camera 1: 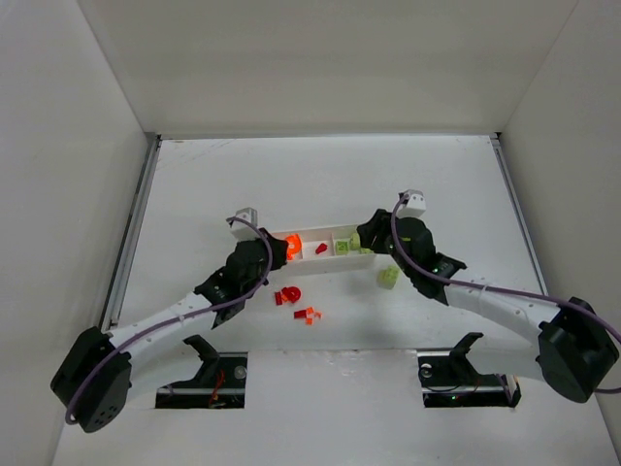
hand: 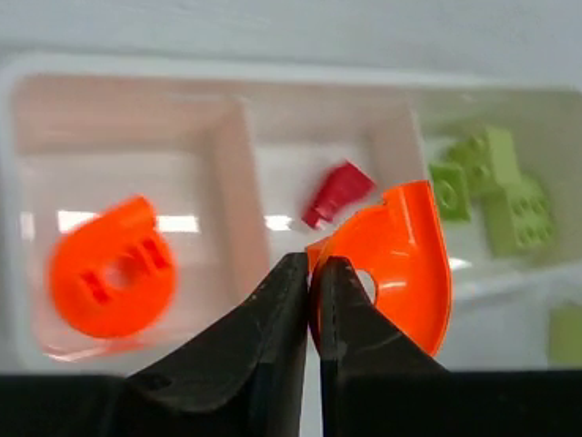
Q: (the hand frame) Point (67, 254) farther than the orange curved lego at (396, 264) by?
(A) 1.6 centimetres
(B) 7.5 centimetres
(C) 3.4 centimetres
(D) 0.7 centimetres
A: (B)
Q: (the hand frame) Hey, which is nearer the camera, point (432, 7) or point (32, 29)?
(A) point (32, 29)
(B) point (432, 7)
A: (A)
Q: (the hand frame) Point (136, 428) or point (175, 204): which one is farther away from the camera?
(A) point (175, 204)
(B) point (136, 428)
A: (A)
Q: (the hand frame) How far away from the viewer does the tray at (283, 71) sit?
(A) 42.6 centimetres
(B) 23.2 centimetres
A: (B)
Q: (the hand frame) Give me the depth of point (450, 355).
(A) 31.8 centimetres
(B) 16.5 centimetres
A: (A)
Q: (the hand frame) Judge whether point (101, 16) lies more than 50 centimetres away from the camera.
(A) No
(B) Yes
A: (A)
